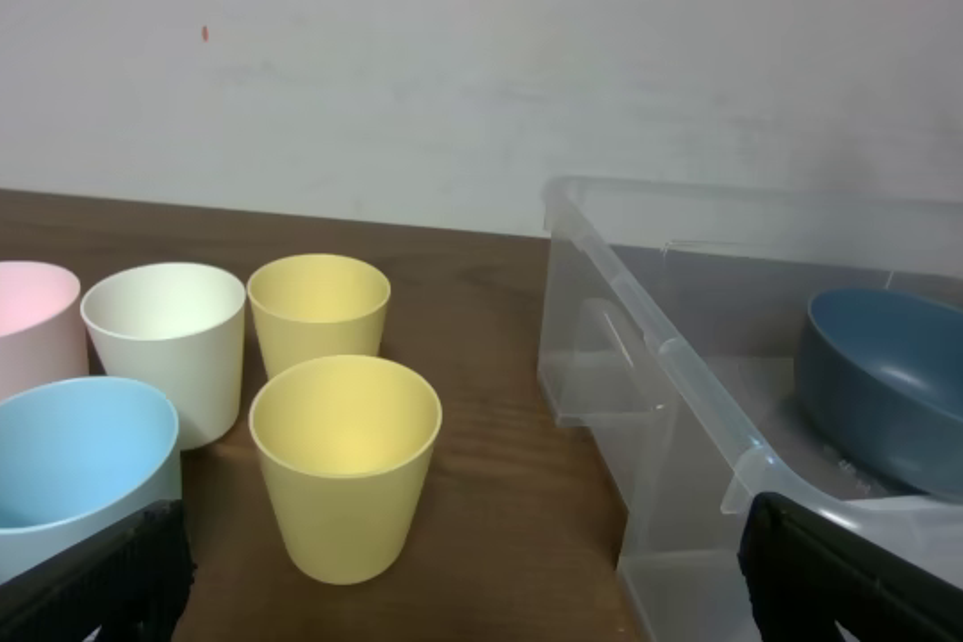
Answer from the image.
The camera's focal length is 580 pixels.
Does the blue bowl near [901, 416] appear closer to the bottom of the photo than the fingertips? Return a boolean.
false

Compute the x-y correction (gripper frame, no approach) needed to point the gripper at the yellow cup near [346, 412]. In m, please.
0.051 m left, 0.086 m down

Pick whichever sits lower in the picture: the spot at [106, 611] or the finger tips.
the spot at [106, 611]

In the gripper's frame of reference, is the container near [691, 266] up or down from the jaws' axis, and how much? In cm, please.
7.2 cm down

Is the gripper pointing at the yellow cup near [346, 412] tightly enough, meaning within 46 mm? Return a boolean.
false

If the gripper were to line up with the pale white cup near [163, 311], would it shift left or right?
left

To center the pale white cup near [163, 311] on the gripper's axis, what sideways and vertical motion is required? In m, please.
0.164 m left, 0.065 m down

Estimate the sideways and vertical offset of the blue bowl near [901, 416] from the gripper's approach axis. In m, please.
0.257 m right, 0.121 m down

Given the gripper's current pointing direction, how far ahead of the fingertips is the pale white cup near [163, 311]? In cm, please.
around 22.3 cm

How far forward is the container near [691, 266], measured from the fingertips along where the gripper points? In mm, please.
around 313 mm

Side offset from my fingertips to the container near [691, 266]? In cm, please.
16.6 cm right

